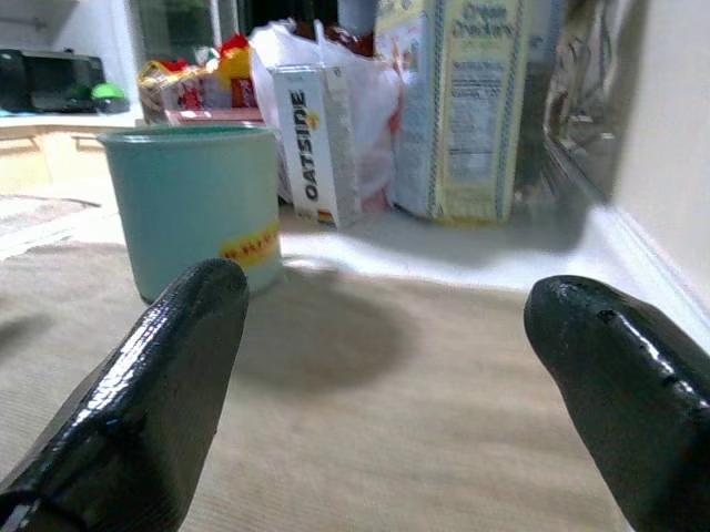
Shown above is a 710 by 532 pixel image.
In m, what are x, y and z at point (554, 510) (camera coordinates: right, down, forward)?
(0.047, 0.058, 0.105)

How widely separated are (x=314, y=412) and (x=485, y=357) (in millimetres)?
67

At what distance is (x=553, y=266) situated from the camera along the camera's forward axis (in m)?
0.252

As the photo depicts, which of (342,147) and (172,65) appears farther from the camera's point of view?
(172,65)

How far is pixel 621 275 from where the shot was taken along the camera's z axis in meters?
0.193

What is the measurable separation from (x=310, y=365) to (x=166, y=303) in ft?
0.306

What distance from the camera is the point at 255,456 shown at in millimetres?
123

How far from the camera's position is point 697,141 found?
0.150 metres

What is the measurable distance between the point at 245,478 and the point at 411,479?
1.68 inches

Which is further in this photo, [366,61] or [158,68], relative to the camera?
[158,68]

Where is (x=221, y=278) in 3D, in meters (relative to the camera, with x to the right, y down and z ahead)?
(-0.027, 0.003, 0.090)

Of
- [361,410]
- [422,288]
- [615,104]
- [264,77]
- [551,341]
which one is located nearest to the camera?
[551,341]

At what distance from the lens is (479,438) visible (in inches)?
5.02

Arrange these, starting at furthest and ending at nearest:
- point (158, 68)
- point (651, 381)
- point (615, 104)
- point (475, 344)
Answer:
point (158, 68) → point (615, 104) → point (475, 344) → point (651, 381)

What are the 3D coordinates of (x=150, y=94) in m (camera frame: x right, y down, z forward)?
(-0.225, -0.185, 0.491)

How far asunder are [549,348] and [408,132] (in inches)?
10.26

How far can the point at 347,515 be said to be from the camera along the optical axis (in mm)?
105

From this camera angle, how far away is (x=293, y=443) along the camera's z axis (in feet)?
0.416

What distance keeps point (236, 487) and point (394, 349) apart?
7.9 centimetres

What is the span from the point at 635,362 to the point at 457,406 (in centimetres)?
8.1

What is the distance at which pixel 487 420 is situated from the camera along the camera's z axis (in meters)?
0.134

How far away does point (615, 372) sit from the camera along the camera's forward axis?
7.1 cm

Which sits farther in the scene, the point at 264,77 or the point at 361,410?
the point at 264,77
